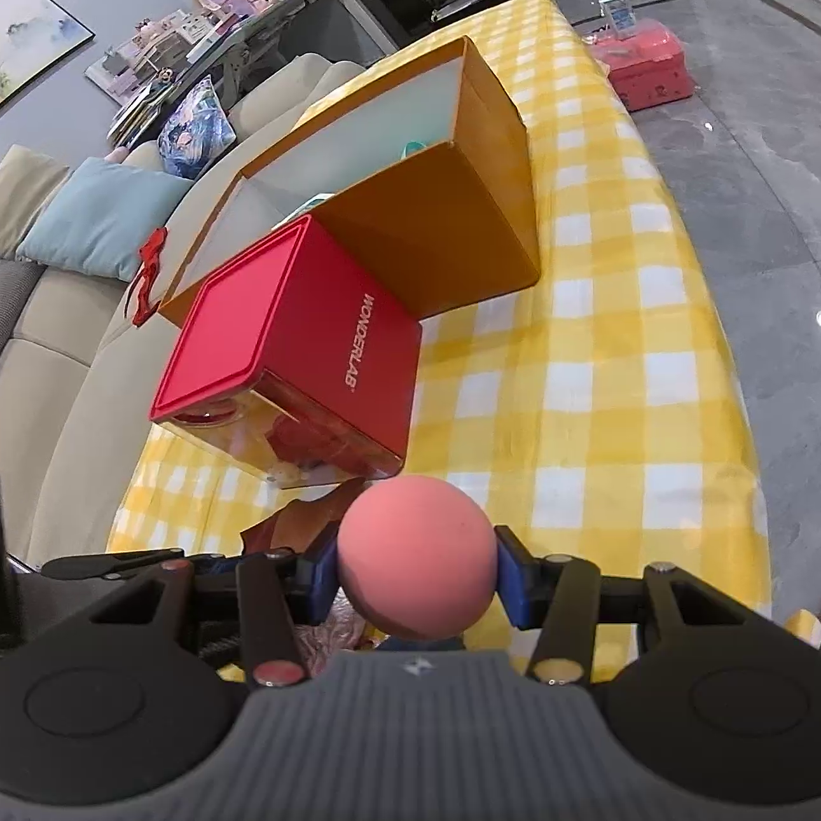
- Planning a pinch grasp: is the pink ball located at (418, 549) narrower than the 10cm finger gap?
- yes
